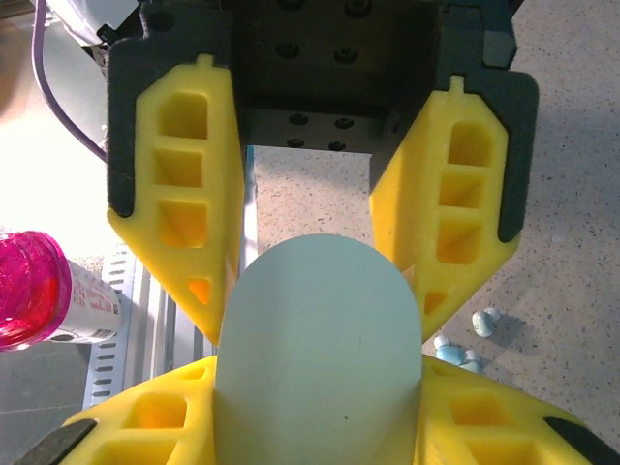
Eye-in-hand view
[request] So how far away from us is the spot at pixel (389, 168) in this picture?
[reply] 5 in
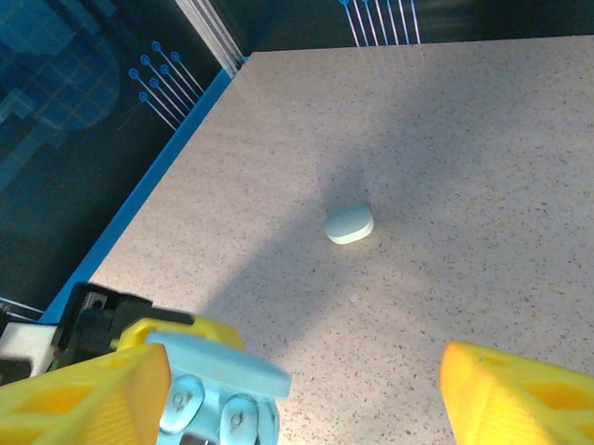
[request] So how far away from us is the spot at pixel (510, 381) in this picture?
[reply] 3 in
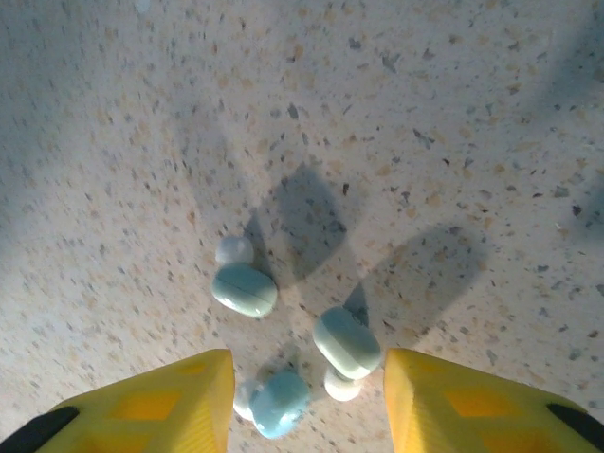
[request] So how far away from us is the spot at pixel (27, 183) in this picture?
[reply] 6 in
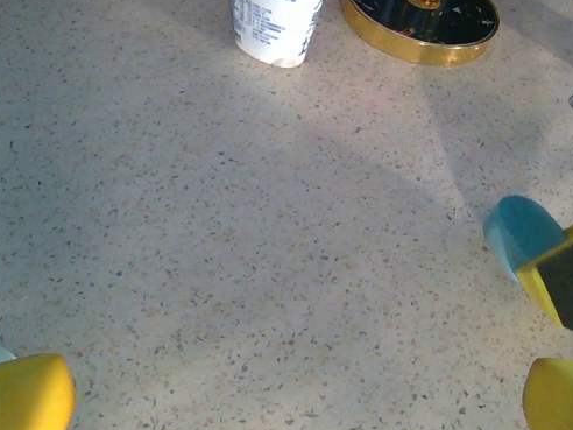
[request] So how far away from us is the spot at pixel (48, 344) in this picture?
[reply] 9 in
